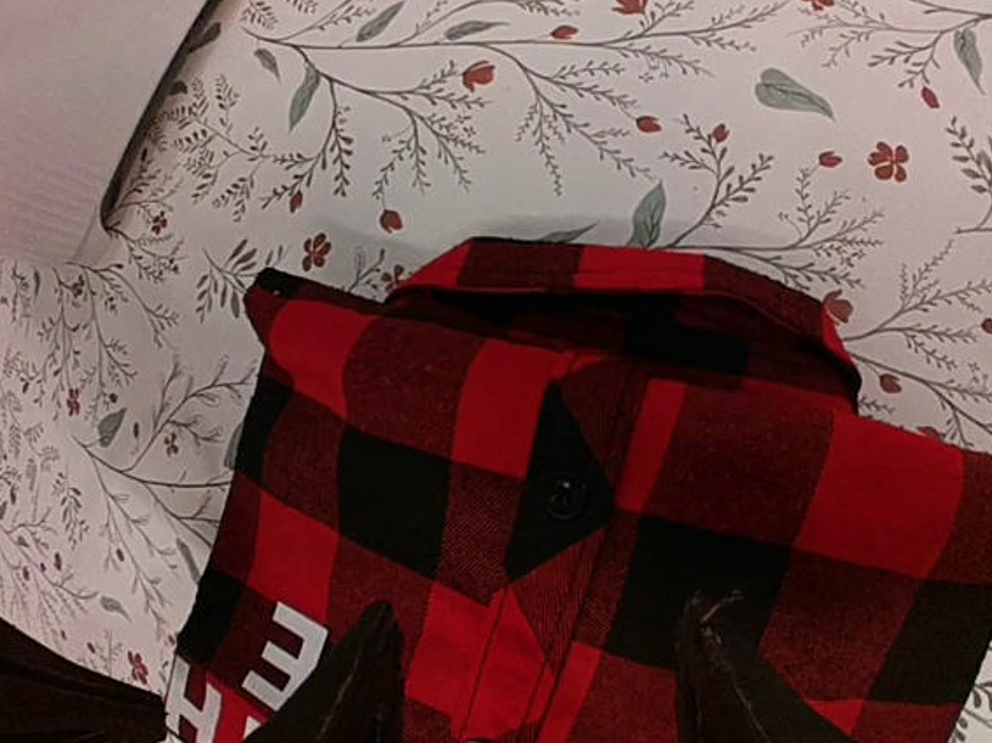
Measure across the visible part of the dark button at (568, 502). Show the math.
True span ≈ 1.1 cm
Endpoints: (568, 476), (568, 520)
Apparent span = 520 − 476 = 44 px
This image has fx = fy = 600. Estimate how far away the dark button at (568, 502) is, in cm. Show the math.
Distance from the camera = focal length × true span / apparent span = 600 × 1.1 / 44 = 15.0 cm
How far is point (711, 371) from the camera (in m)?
0.169
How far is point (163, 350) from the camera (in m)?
0.271
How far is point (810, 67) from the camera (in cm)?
20.1
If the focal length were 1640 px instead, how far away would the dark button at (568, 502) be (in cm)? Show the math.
Distance from the camera = focal length × true span / apparent span = 1640 × 1.1 / 44 = 41.0 cm
